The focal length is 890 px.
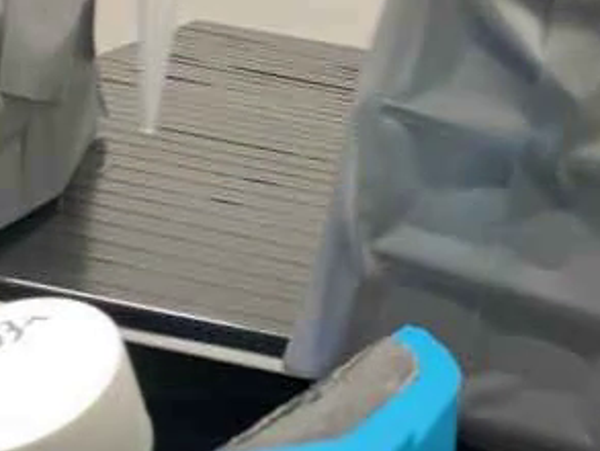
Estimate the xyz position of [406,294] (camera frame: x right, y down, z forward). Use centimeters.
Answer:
(2.6, 1.7, 21.9)

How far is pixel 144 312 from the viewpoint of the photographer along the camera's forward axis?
0.275 m

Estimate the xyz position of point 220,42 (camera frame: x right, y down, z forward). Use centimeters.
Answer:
(-5.9, -13.8, 68.2)

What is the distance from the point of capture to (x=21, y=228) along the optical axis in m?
0.318

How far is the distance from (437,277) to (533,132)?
0.043 metres

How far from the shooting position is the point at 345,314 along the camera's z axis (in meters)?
0.226

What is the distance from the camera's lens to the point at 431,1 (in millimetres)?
194

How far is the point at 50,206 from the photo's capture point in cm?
34.2

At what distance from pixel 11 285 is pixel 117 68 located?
0.306m

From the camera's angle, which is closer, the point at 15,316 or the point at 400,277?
the point at 15,316

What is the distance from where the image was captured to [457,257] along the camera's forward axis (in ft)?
0.698

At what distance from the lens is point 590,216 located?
0.201 metres

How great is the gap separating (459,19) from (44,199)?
0.188 meters

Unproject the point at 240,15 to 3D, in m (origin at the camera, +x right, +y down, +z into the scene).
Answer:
(-0.050, -0.180, 0.780)

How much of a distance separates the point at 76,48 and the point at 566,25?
0.643ft

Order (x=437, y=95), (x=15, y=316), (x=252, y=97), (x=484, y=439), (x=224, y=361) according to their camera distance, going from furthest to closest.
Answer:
(x=252, y=97) → (x=224, y=361) → (x=484, y=439) → (x=437, y=95) → (x=15, y=316)

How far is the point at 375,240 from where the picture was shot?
21.7 centimetres

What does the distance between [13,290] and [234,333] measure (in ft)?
0.229

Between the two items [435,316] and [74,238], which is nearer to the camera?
[435,316]

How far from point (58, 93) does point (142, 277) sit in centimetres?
7.6

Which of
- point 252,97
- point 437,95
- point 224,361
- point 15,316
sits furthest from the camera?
point 252,97

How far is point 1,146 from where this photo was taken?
0.292m

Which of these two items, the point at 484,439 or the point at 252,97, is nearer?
the point at 484,439
